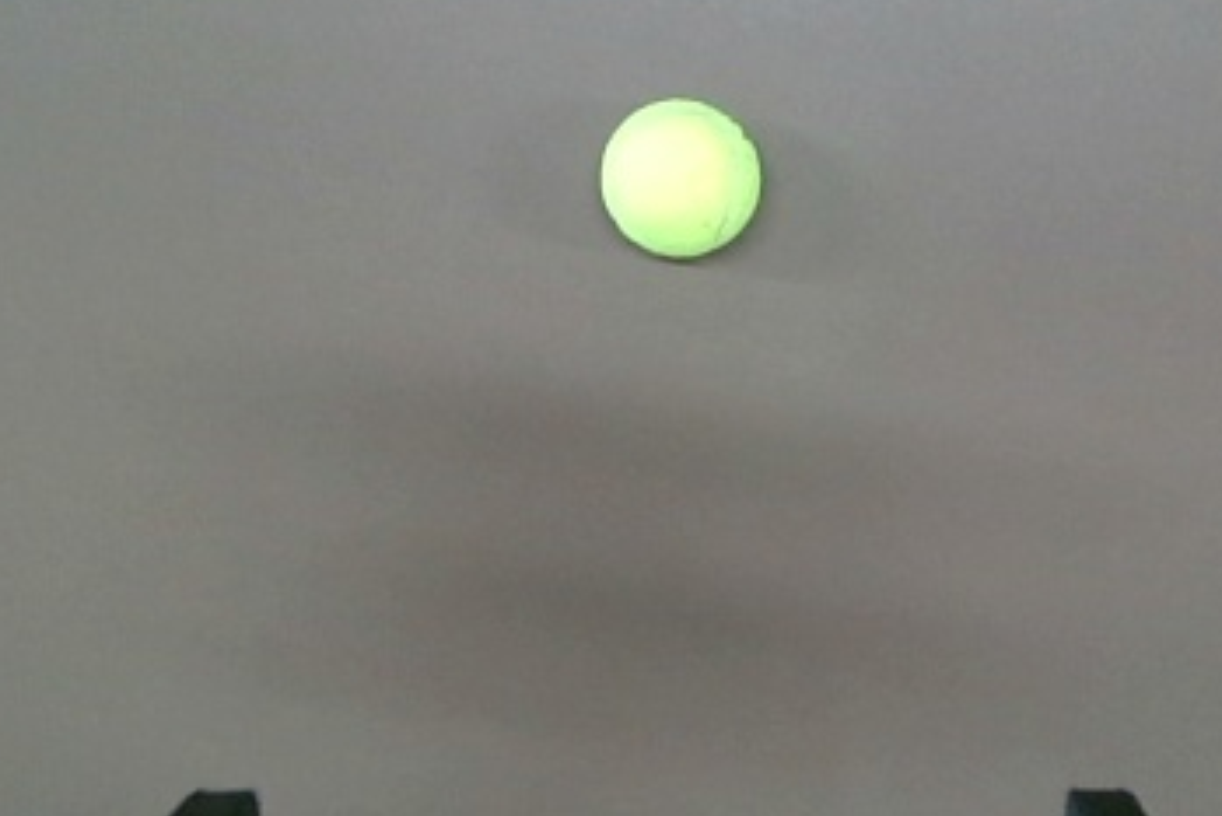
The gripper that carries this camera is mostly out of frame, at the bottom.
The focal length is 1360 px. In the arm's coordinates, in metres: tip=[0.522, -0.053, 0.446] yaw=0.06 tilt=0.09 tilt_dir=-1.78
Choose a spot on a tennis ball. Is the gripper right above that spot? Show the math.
Tennis ball: pixel (677, 159)
Where the gripper would land: (754, 262)
Error right in the picture ≈ -0.029 m
Error up in the picture ≈ 0.049 m
Picture right, in the arm's axes = (cos(yaw), sin(yaw)) = (cos(0.06), sin(0.06)) = (0.998, 0.060)
Picture up, in the arm's axes = (-sin(yaw), cos(yaw)) = (-0.060, 0.998)
Move = error right × picture right + error up × picture up = -0.029 × (0.998, 0.060) + 0.049 × (-0.060, 0.998) = (-0.032, 0.047) m
Goal = tip + move = (0.522, -0.053) + (-0.032, 0.047) = (0.490, -0.006) m
Distance to move = √((-0.032)² + 0.047²) = 0.057 m
Lined up (within 0.02 m)? 0.057 ≥ 0.02, so no
